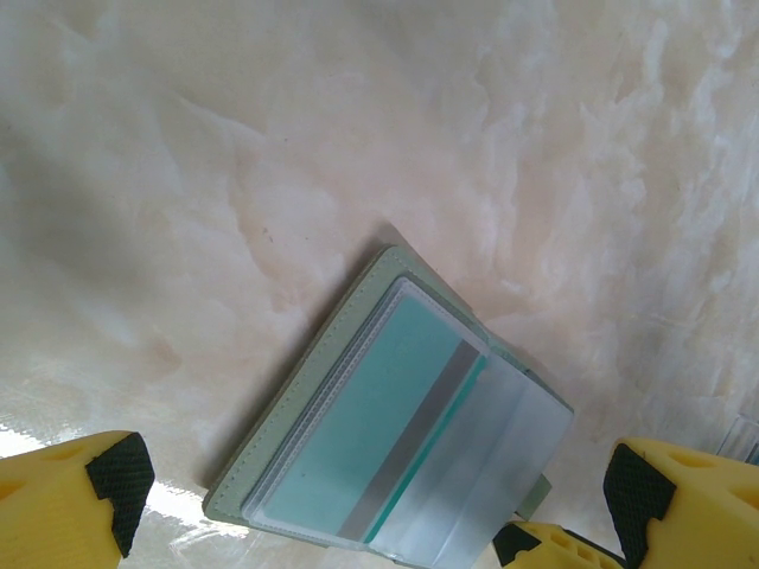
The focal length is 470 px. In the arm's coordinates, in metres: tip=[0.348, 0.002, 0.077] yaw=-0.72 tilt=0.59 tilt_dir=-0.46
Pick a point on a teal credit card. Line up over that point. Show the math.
Teal credit card: pixel (394, 391)
Going straight down, the gripper lands at: (261, 344)
Gap right in the picture ≈ 0.042 m
Gap up in the picture ≈ -0.023 m
Picture right, in the arm's axes = (cos(yaw), sin(yaw)) = (cos(-0.72), sin(-0.72)) = (0.752, -0.659)
Picture up, in the arm's axes = (-sin(yaw), cos(yaw)) = (0.659, 0.752)
Move = gap right × picture right + gap up × picture up = 0.042 × (0.752, -0.659) + (-0.023) × (0.659, 0.752) = (0.016, -0.045) m
New position = tip + move = (0.348, 0.002) + (0.016, -0.045) = (0.364, -0.043) m
Distance to move = √(0.016² + (-0.045)²) = 0.048 m
Lined up to begin with (within 0.02 m)? 0.048 ≥ 0.02, so no
